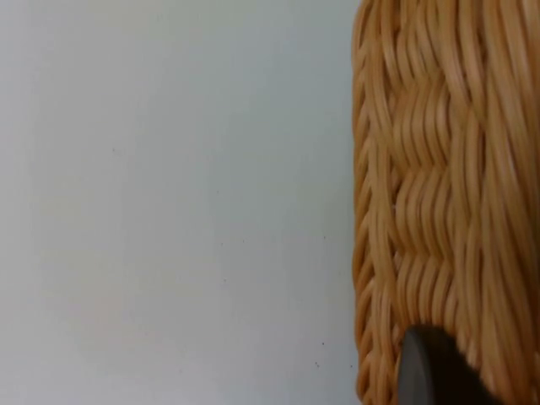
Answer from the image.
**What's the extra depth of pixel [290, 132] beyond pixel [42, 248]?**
44 millimetres farther.

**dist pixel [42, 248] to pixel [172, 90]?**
About 74 millimetres.

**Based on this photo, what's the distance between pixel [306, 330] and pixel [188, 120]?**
~100 millimetres

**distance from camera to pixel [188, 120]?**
Somewhere near 202 millimetres.

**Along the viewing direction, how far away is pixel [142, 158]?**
Close to 195 millimetres.

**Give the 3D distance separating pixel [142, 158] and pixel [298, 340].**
About 98 millimetres apart.

